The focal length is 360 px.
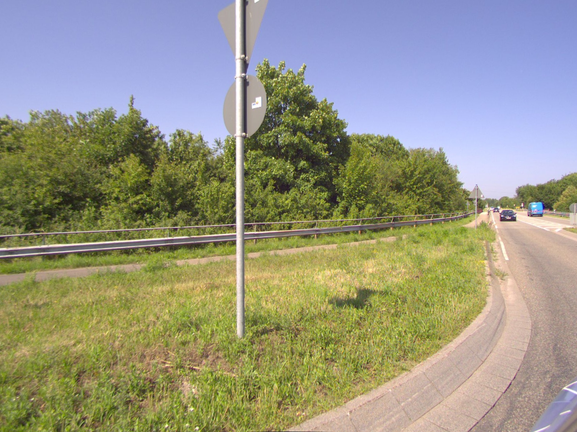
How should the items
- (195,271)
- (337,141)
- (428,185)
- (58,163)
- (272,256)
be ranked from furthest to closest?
(428,185)
(337,141)
(58,163)
(272,256)
(195,271)

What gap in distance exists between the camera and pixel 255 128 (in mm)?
3408

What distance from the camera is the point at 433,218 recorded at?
32.8 meters

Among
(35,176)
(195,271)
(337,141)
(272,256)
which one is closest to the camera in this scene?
(195,271)

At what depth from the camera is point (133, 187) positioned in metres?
16.5

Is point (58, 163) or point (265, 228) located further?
point (265, 228)

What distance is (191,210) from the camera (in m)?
16.6

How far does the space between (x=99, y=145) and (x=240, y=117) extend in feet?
56.9

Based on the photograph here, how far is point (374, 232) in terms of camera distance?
73.1 feet

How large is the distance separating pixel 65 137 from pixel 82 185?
5525 millimetres

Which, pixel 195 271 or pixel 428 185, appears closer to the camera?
pixel 195 271

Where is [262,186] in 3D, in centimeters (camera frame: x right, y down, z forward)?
(-163, -181, 2278)

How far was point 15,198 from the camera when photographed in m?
12.6

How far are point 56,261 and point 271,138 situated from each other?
1494 centimetres

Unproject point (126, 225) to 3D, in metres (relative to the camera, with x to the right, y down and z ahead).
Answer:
(-6.49, 0.37, 14.36)

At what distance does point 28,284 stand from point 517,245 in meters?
16.8

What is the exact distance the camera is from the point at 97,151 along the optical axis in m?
17.3

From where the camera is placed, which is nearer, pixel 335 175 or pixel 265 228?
pixel 265 228

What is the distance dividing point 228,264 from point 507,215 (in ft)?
152

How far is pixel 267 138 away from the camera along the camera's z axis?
77.5 feet

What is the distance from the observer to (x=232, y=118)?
3.61 metres

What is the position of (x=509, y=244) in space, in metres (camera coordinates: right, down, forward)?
(9.30, 1.17, 15.09)

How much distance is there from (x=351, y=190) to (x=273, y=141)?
238 inches
